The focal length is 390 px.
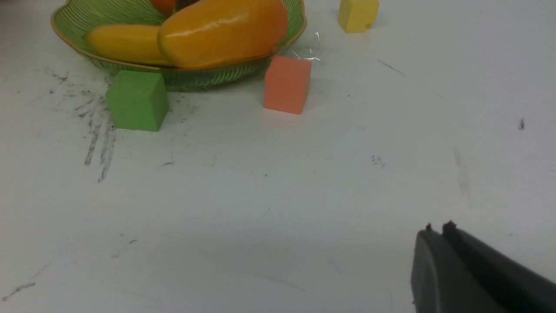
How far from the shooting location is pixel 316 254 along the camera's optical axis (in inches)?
9.73

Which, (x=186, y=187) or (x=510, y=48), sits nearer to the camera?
(x=186, y=187)

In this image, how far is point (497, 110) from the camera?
0.37m

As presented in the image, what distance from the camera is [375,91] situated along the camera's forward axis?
0.39m

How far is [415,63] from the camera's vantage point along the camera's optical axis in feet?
1.41

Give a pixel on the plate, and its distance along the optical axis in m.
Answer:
(208, 76), 0.346 m

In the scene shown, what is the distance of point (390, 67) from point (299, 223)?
23.6 centimetres

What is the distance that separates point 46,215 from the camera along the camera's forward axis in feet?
0.84

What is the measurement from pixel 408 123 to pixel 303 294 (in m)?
0.19

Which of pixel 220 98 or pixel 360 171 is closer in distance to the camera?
pixel 360 171

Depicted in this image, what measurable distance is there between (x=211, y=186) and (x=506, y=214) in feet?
0.69

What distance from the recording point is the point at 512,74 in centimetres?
42.3

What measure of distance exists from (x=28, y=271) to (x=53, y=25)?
23.8 centimetres

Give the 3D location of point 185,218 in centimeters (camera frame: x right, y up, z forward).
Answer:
(-6.7, -3.6, 26.2)

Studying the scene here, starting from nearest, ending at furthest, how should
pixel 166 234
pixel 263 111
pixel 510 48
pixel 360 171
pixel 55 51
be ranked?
pixel 166 234
pixel 360 171
pixel 263 111
pixel 55 51
pixel 510 48

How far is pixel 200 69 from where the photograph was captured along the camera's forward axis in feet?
1.09

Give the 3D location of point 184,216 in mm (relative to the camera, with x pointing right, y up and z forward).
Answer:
(-68, -35, 263)

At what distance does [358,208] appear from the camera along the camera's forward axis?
0.28 meters
